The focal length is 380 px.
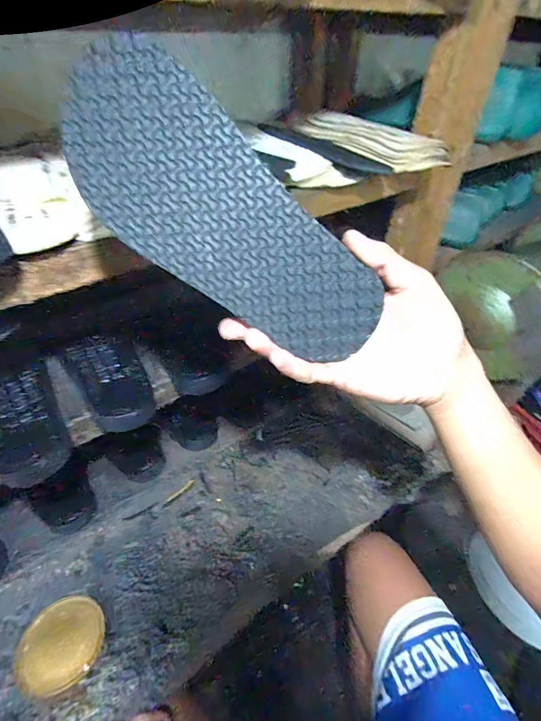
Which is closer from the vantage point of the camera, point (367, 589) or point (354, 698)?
point (354, 698)

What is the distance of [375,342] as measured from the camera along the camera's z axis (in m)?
0.27

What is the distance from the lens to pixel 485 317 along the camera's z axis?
2.375 feet

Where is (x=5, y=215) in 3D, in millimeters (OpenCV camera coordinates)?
(-237, -130, 337)

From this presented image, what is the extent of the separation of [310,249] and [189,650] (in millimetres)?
508

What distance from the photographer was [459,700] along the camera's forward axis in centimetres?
47.9

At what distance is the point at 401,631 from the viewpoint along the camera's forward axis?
0.55 metres

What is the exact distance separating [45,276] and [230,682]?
20.22 inches

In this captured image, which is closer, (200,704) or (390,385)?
(390,385)

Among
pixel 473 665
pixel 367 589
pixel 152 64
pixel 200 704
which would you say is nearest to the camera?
pixel 152 64

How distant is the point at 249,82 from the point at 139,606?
85.0 cm

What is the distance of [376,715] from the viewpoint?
18.77 inches

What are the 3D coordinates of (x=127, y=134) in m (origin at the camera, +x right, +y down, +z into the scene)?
(-0.087, -0.137, 0.228)

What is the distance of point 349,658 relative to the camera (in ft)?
1.66

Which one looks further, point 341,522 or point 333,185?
point 341,522

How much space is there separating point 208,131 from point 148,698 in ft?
1.88

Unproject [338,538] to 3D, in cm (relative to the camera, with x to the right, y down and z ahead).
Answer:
(10.2, 26.7, 56.6)

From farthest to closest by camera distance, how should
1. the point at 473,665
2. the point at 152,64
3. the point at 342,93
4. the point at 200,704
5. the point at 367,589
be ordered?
the point at 342,93 → the point at 367,589 → the point at 473,665 → the point at 200,704 → the point at 152,64

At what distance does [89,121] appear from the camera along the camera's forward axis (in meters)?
0.23

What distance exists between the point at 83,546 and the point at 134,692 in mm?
198

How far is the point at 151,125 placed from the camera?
22.9cm

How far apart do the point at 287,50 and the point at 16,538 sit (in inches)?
35.92

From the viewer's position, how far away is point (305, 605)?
52.7 cm
